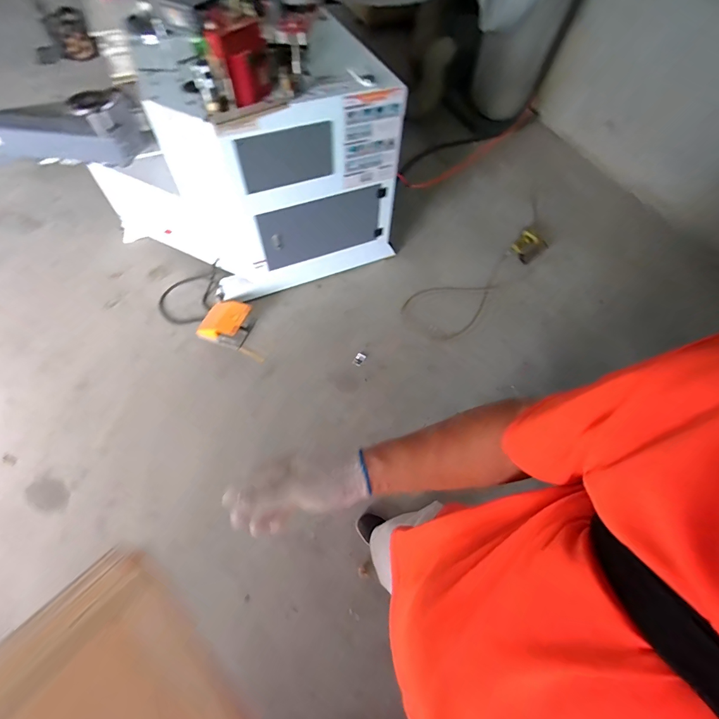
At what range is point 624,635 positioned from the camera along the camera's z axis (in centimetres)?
18.6

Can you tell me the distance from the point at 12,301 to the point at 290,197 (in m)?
1.435

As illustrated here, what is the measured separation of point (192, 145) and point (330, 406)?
3.681ft

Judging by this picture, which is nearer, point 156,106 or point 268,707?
point 268,707

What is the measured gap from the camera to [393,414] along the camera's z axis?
1613mm

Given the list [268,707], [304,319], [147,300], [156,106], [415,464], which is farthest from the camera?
[147,300]

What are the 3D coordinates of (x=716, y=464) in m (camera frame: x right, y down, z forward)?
(0.167, 0.049, 0.170)

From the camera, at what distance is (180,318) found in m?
1.827

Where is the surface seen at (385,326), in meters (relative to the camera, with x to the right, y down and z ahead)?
(0.128, -0.162, 1.815)

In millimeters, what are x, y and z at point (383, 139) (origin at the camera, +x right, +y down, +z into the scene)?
(98, -905, 1497)

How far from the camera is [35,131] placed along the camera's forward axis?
1.279 m

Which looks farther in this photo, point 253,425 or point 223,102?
point 253,425

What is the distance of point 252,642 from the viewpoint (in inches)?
46.24

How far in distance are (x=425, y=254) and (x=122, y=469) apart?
1763 mm

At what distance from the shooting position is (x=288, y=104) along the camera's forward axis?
4.076ft

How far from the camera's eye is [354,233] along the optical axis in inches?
72.18

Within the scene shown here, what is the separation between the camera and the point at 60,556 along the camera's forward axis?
1281 mm

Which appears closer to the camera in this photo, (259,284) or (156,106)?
(156,106)

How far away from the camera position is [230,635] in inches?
46.06

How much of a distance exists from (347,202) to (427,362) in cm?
81.9

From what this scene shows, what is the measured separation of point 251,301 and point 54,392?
0.940 m

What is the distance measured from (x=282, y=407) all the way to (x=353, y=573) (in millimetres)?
687

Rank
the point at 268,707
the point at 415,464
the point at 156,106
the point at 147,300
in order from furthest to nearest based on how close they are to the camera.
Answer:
1. the point at 147,300
2. the point at 156,106
3. the point at 268,707
4. the point at 415,464
